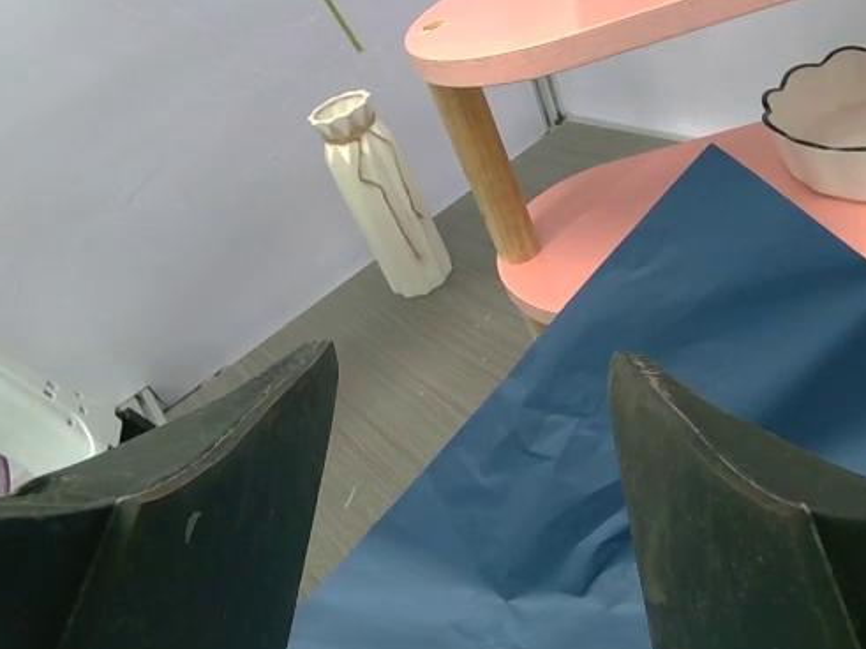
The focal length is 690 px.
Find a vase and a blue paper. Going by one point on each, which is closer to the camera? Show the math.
Vase: at (367, 166), depth ≈ 72.7 cm
Blue paper: at (492, 589), depth ≈ 49.1 cm
Compare the depths: 49.1 < 72.7
Closer to the camera: blue paper
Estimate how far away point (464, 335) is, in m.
0.742
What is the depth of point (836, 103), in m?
0.466
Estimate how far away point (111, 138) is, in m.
0.768
